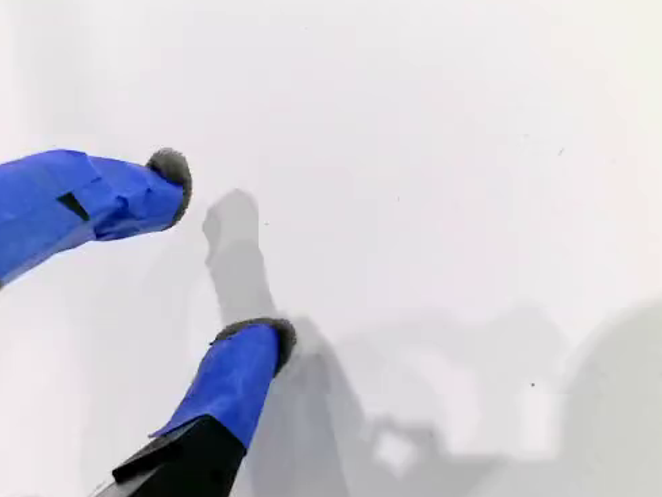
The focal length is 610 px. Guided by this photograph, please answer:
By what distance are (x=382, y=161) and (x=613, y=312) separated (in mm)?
61

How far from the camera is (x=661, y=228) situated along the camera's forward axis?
0.114m

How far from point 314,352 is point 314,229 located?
0.032 meters

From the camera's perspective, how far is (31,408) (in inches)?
8.83

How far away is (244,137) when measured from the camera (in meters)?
0.171

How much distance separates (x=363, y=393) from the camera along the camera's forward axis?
0.152 m

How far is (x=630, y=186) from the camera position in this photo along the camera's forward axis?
11.7 cm

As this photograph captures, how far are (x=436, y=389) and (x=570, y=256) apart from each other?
4.3cm

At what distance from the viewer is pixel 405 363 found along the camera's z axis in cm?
14.6

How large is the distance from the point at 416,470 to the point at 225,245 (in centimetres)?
8.0

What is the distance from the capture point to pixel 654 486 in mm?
120

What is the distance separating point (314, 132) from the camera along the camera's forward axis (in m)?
0.159

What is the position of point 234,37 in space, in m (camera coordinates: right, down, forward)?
(-0.027, -0.059, 0.172)

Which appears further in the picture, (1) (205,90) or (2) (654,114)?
(1) (205,90)

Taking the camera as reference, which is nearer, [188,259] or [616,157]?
[616,157]

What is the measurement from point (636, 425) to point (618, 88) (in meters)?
0.065

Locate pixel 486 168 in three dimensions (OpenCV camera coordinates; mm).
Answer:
(34, -17, 133)

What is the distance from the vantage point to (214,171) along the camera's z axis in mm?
178

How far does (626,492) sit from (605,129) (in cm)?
7.1

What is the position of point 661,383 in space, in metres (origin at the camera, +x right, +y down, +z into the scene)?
(0.063, 0.026, 0.118)

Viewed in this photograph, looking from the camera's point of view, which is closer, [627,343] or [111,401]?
[627,343]
